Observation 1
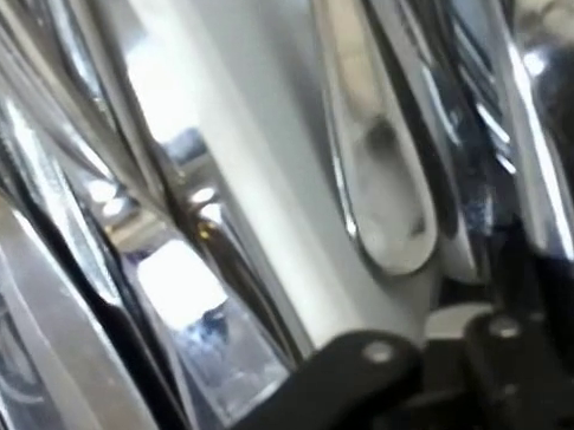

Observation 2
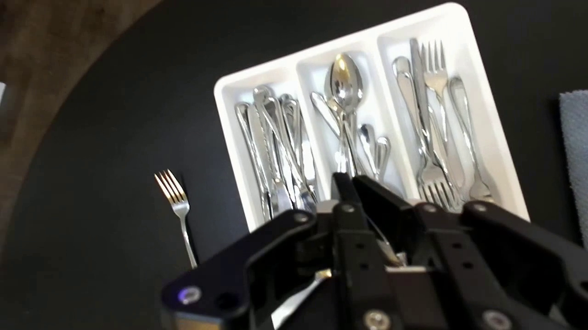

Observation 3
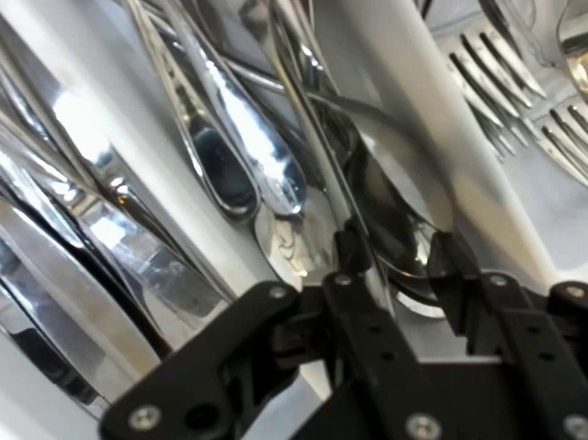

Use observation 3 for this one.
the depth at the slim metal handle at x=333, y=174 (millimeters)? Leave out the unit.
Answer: 169
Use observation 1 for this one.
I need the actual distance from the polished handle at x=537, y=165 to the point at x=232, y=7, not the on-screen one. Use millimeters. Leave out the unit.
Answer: 60
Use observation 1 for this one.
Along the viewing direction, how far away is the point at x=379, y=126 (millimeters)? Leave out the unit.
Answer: 162
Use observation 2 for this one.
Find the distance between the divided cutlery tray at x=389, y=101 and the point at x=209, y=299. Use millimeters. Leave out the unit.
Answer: 351
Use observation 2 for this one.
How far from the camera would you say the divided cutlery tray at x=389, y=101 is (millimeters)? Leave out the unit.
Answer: 391
